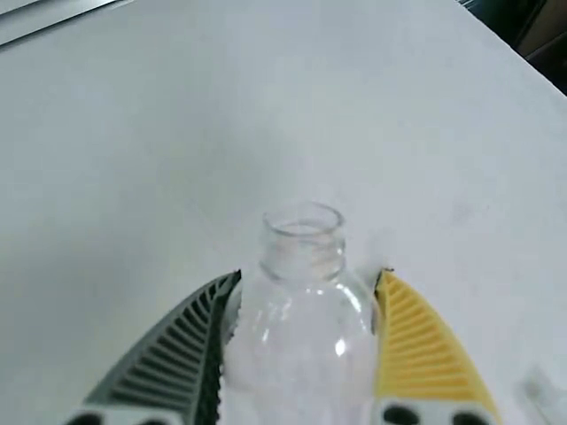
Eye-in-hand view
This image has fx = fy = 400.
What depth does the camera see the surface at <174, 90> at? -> 28.5cm
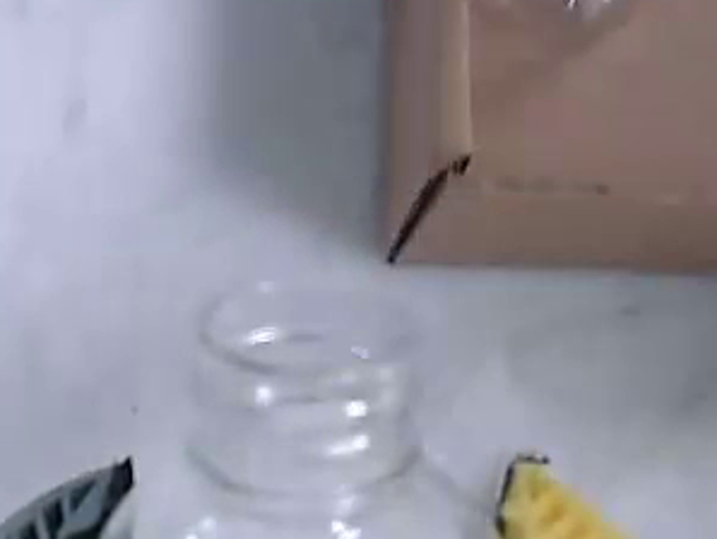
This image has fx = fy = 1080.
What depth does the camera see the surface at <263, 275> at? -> 19.2cm
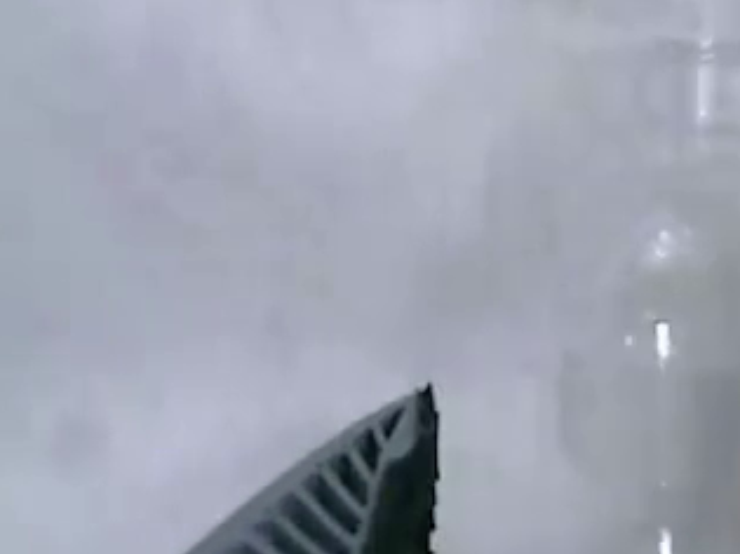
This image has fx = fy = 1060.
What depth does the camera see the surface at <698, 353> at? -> 13.7cm
